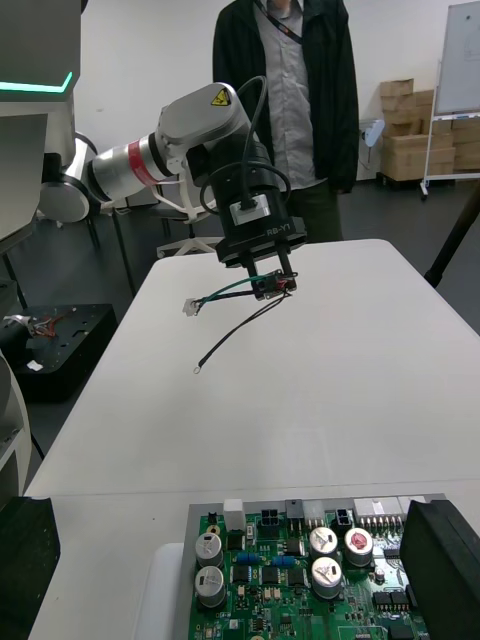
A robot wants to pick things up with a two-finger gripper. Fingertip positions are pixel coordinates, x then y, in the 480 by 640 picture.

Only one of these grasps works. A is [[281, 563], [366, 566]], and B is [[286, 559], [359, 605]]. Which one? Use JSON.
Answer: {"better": "B", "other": "blocked"}

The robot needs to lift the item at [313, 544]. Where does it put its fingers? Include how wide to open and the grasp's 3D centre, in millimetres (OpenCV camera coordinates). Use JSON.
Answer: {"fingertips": [[321, 516], [327, 624]], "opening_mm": 64, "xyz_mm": [57, 155, 248]}

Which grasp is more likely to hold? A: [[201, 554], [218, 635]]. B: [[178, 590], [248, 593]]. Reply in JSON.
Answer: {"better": "B", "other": "blocked"}

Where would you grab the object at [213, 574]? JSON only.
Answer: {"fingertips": [[171, 591], [255, 591]]}

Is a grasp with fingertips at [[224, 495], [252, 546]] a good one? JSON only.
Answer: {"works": true}

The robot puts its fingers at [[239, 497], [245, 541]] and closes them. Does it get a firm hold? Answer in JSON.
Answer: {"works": true}

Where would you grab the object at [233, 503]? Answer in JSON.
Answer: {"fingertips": [[236, 491], [237, 552]]}

